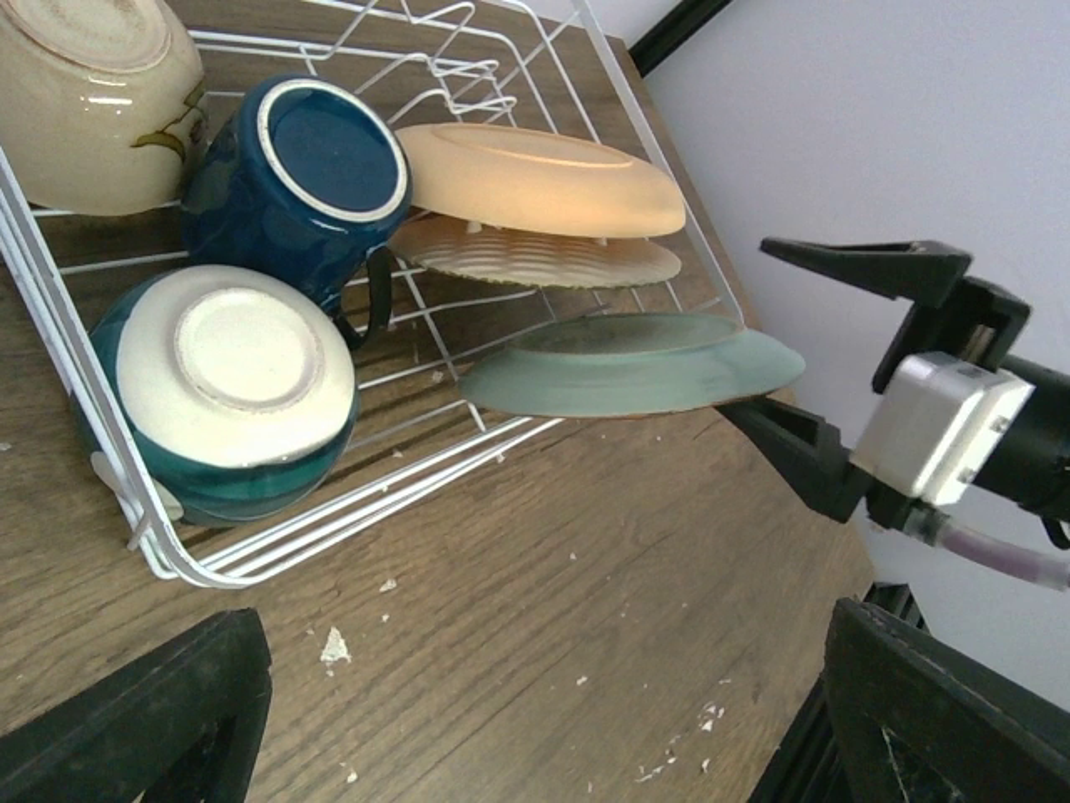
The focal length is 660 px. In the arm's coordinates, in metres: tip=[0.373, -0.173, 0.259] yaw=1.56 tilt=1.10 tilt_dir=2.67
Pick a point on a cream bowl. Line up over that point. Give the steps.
Cream bowl: pixel (84, 76)
Spot straight below the gripper: (147, 716)
Gap right in the image ≈ -0.095 m
Gap up in the image ≈ 0.225 m
Image right, in the arm's axes = (cos(yaw), sin(yaw)) = (cos(1.56), sin(1.56)) = (0.011, 1.000)
Image up, in the arm's axes = (-sin(yaw), cos(yaw)) = (-1.000, 0.011)
Move = gap right × image right + gap up × image up = -0.095 × (0.011, 1.000) + 0.225 × (-1.000, 0.011) = (-0.226, -0.093) m
New position = tip + move = (0.373, -0.173) + (-0.226, -0.093) = (0.147, -0.266) m
Length of the move = √((-0.226)² + (-0.093)²) = 0.244 m
Lined up before the move (within 0.02 m)? 0.244 ≥ 0.02, so no
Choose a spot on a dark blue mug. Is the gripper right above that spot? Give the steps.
Dark blue mug: pixel (310, 159)
Spot straight below the gripper: (147, 716)
Gap right in the image ≈ -0.012 m, ignoring height (the point only appears right of the landing spot because of the viewpoint)
Gap up in the image ≈ 0.214 m
Image right, in the arm's axes = (cos(yaw), sin(yaw)) = (cos(1.56), sin(1.56)) = (0.011, 1.000)
Image up, in the arm's axes = (-sin(yaw), cos(yaw)) = (-1.000, 0.011)
Move = gap right × image right + gap up × image up = -0.012 × (0.011, 1.000) + 0.214 × (-1.000, 0.011) = (-0.214, -0.010) m
New position = tip + move = (0.373, -0.173) + (-0.214, -0.010) = (0.159, -0.183) m
Length of the move = √((-0.214)² + (-0.010)²) = 0.214 m
Lined up (within 0.02 m)? 0.214 ≥ 0.02, so no
